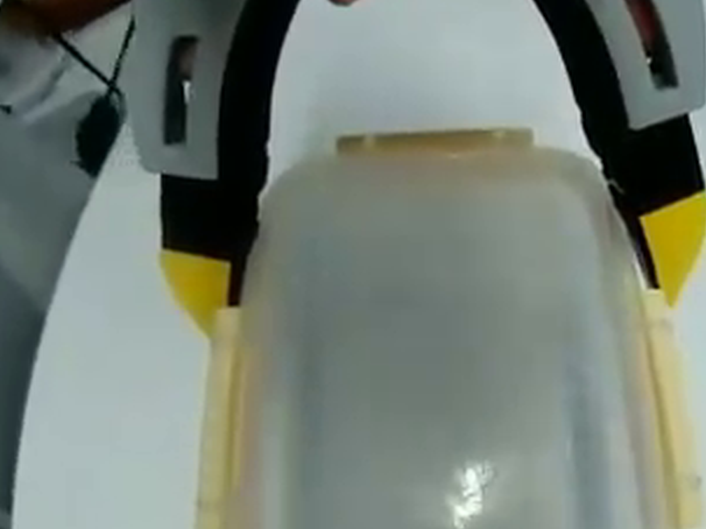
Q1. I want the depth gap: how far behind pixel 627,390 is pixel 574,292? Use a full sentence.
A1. Along the optical axis, pixel 574,292 lies beyond pixel 627,390 by 21mm.

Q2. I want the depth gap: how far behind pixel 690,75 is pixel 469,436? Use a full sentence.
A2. Along the optical axis, pixel 469,436 lies beyond pixel 690,75 by 49mm.

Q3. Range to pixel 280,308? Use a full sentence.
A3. The camera's distance to pixel 280,308 comes out to 157mm.

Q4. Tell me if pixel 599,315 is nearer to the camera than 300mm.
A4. yes

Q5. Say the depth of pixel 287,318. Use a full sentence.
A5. Pixel 287,318 appears at a camera distance of 156mm.

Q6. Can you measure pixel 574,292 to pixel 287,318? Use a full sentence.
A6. The straight-line distance between pixel 574,292 and pixel 287,318 is 93mm.

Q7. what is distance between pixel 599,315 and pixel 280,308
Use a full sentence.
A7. The distance from pixel 599,315 to pixel 280,308 is 102mm.

